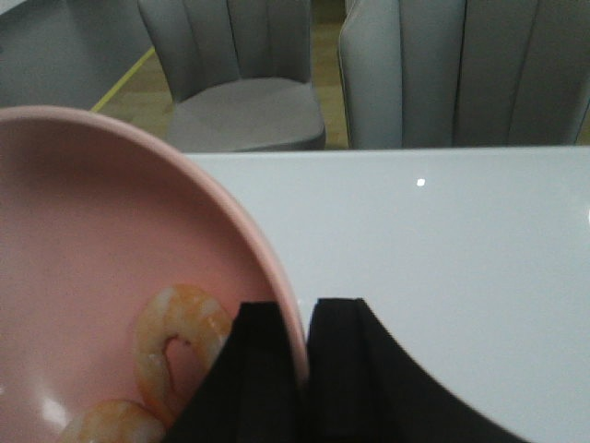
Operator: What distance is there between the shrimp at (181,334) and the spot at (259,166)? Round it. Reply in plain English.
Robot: They're about 48 cm apart.
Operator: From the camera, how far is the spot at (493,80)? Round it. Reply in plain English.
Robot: 93 cm from the camera.
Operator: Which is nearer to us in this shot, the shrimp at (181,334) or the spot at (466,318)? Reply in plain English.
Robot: The shrimp at (181,334), it seems.
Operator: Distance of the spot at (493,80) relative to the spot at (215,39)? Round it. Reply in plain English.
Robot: roughly 86 cm
